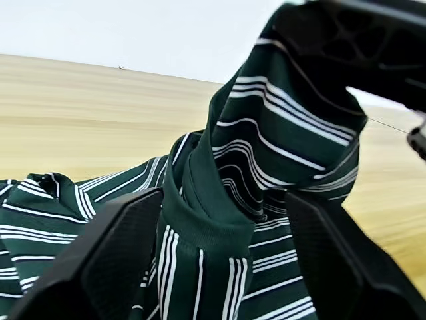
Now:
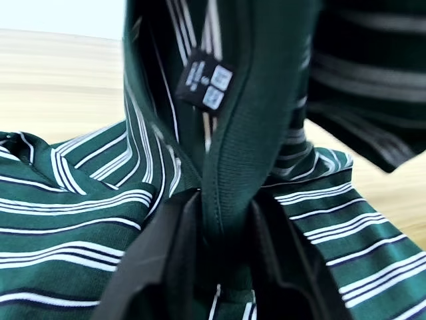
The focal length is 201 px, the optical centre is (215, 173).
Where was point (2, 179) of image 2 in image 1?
[27, 212]
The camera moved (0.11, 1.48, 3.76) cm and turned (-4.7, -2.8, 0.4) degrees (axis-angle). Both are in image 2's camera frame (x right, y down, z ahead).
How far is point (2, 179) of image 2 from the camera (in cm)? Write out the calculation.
In image 1: (27, 212)
Lens distortion: small
Corrected for the turn = (27, 212) rotated by (4.7, 2.8, -0.4) degrees = (47, 195)
Disparity in x = 47 - 2 = 45 px
Pixels from centre = 47 - 215 = -168 px
Depth = (focal length × move right - pixels from centre × move ahead) / disparity = (201 × 0.11 - (-168) × 3.76) / 45 = (22.11 - (-631.68)) / 45 = 653.79 / 45 = 14.5 cm
